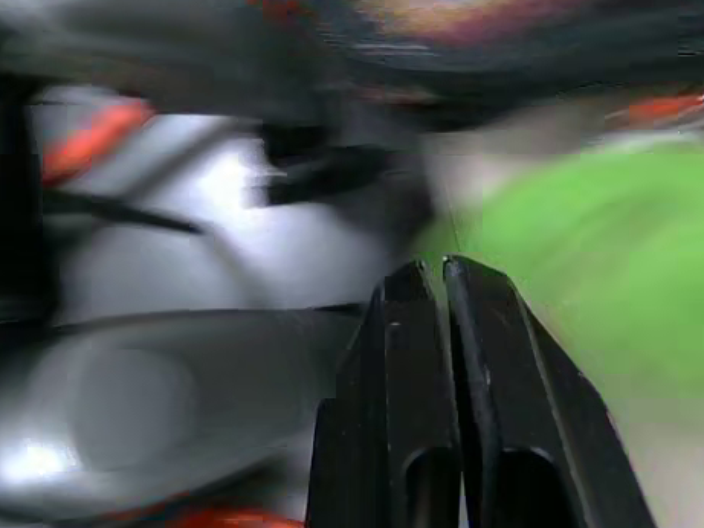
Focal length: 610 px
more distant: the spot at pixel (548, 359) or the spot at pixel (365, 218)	spot at pixel (365, 218)
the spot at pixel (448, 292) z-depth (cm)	8.7
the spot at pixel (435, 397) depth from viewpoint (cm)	6.6
